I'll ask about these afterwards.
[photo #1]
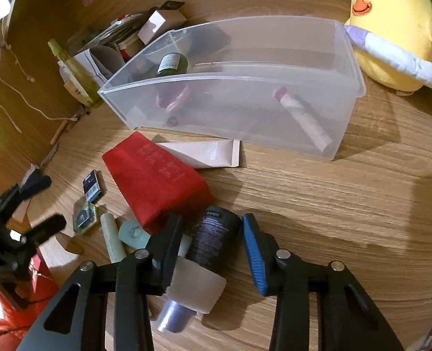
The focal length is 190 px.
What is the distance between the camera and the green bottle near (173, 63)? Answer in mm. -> 207 millimeters
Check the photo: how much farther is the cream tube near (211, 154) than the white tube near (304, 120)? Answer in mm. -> 54 millimeters
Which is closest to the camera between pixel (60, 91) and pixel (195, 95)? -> pixel (195, 95)
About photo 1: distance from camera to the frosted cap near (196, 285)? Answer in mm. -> 86 millimeters
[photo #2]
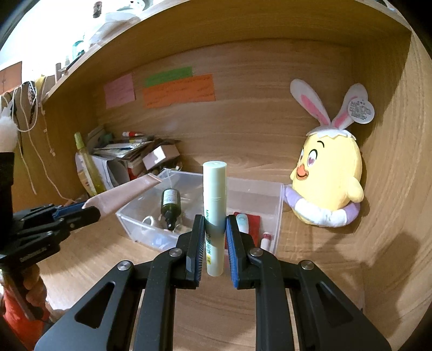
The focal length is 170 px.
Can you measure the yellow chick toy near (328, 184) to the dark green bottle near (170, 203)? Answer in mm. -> 278 millimeters
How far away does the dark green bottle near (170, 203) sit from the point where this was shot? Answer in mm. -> 312 millimeters
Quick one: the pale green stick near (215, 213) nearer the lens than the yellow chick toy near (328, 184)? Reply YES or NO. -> YES
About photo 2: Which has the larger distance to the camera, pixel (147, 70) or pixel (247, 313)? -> pixel (147, 70)
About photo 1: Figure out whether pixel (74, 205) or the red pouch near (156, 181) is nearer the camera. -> the red pouch near (156, 181)
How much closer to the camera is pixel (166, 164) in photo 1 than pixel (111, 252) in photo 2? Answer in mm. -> 117 millimeters
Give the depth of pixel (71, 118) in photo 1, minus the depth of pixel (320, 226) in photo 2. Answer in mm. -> 86 millimeters
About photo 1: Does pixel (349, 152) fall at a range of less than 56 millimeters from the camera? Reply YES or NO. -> NO
